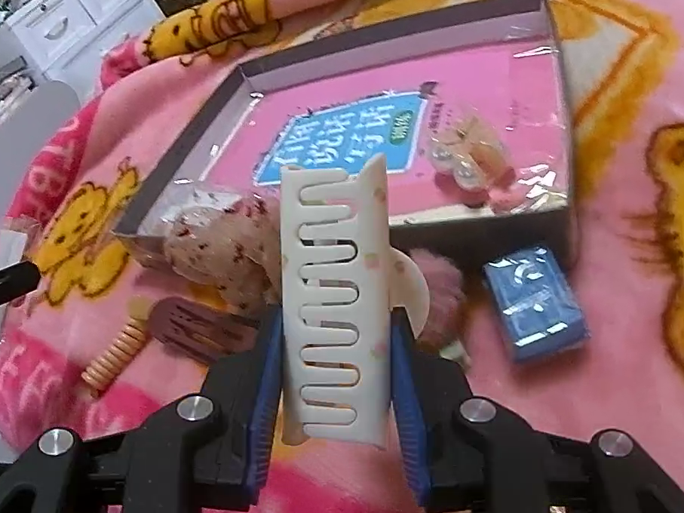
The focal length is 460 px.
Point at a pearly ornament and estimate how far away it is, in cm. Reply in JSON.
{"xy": [471, 156], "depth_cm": 23.3}
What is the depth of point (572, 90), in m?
0.27
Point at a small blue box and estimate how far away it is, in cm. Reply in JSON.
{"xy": [535, 307], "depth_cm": 15.9}
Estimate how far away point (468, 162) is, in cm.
23.3
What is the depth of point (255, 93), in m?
0.46
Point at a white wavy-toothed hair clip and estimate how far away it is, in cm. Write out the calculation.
Position in the image: (335, 292)
Endpoints: (354, 176), (356, 441)
Size in pixels = √((356 − 354)² + (441 − 176)²) = 265 px
Real size ≈ 6.4 cm
Distance from the camera = focal length × real size ÷ size in pixels = 460 × 6.4 ÷ 265 = 11.1 cm
